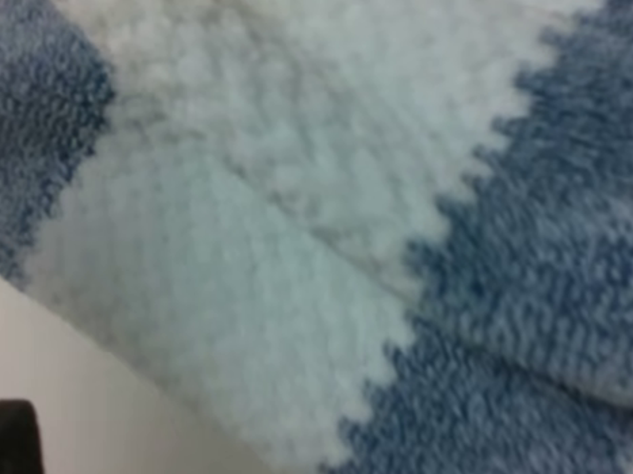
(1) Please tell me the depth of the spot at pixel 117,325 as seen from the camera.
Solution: 18.4 cm
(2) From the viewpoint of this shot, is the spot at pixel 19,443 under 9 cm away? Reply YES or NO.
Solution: NO
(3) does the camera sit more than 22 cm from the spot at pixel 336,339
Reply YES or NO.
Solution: NO
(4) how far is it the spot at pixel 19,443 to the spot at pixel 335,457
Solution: 6.6 cm
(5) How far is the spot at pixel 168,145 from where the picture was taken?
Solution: 18.4 cm
